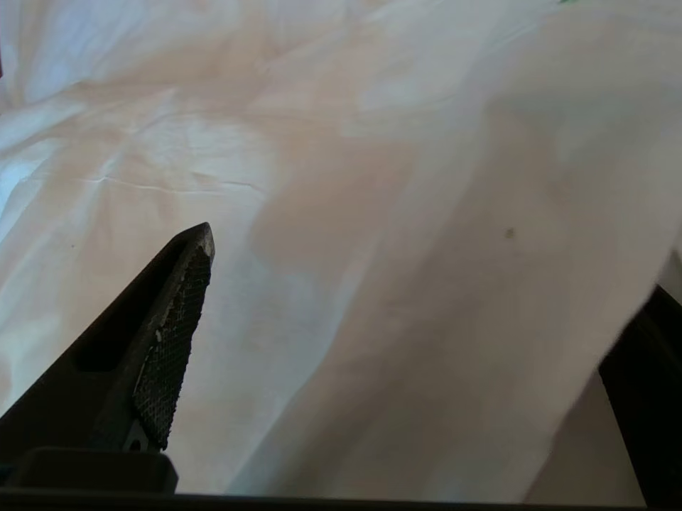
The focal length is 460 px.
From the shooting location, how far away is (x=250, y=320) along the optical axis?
0.14 metres

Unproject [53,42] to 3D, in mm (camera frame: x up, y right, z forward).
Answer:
(218, -294, 476)

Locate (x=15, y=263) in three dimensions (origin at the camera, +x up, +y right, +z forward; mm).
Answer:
(-3, -133, 190)

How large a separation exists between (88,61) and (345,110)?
0.35 meters

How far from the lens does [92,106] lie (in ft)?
0.74

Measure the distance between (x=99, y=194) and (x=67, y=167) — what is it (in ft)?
0.11

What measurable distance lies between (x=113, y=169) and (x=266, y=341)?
0.11 meters

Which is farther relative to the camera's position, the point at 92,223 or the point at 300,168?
the point at 92,223

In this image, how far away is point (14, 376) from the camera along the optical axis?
166 mm

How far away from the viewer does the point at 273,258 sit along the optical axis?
13.7 cm

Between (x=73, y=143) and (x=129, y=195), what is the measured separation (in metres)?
0.07

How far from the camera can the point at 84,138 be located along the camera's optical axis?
212 millimetres

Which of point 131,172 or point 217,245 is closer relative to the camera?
point 217,245

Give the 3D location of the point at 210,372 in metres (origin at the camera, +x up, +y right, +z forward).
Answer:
(-0.034, -0.038, 0.134)

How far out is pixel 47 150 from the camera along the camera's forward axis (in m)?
0.22

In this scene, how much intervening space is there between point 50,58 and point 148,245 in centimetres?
43.3

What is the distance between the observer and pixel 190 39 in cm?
30.4

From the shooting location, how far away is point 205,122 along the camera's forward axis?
0.17m

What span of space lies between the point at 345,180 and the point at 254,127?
41mm

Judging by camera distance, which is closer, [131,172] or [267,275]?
[267,275]

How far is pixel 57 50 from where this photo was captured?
0.46 metres
